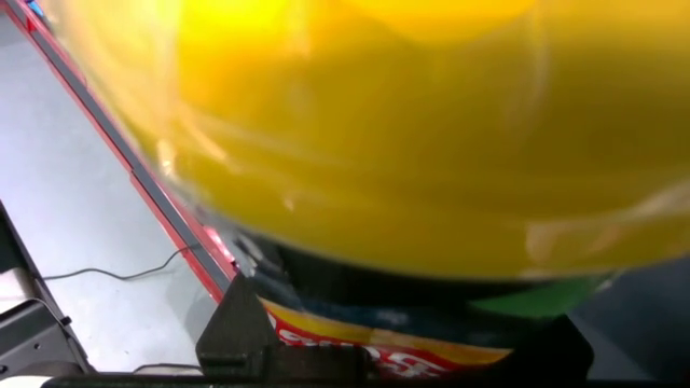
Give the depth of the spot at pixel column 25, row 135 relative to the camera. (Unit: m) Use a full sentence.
Looking through the camera, the spot at pixel column 25, row 135 is about 1.427 metres away.
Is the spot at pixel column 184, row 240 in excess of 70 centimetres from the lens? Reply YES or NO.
YES
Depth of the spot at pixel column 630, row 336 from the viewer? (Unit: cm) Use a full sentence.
The estimated depth of the spot at pixel column 630, row 336 from the camera is 28.0 centimetres.
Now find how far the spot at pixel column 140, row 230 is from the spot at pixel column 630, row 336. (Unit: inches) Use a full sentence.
The distance separating the spot at pixel column 630, row 336 and the spot at pixel column 140, row 230 is roughly 52.8 inches.
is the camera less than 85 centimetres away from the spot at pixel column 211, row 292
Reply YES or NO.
NO
